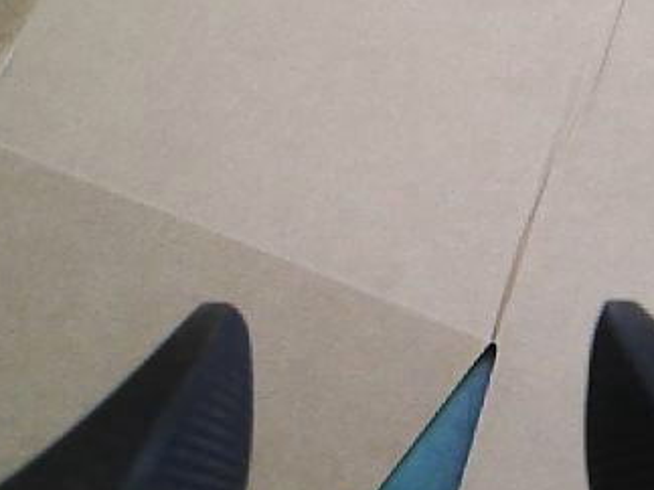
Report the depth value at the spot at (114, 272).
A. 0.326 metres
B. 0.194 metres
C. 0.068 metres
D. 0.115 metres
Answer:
A
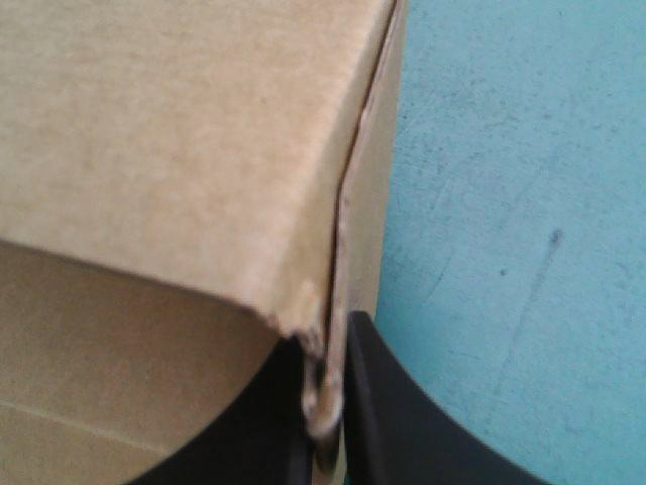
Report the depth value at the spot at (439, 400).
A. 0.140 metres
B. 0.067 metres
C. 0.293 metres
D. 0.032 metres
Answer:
C
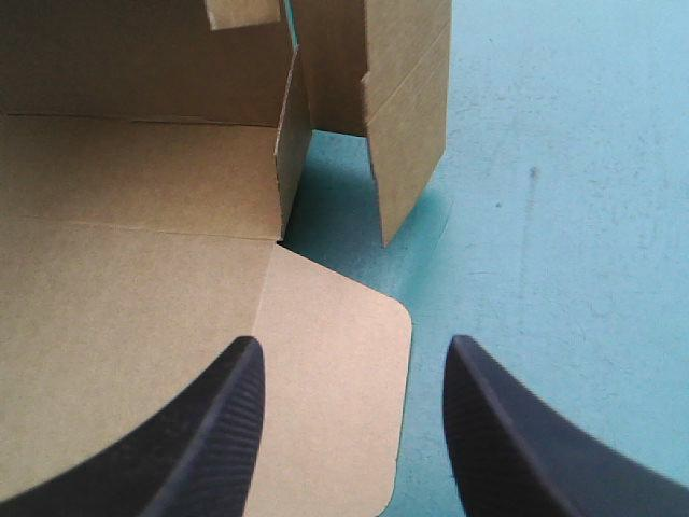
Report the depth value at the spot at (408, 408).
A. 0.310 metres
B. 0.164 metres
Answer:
A
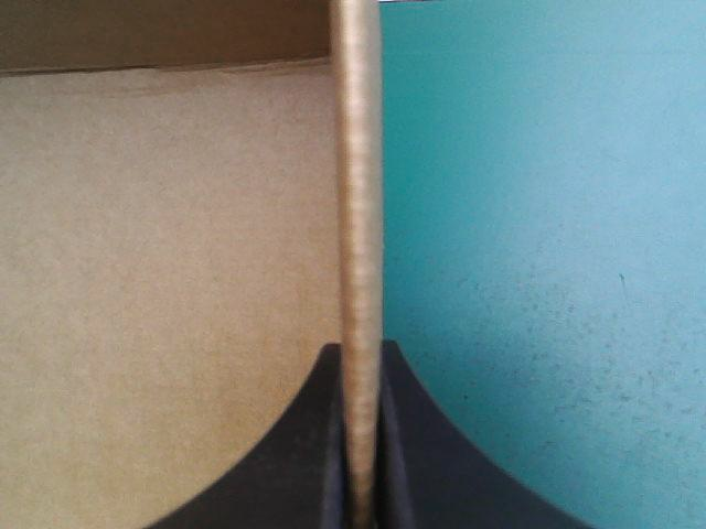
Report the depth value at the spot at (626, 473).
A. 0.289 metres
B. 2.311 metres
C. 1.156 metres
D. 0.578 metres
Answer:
A
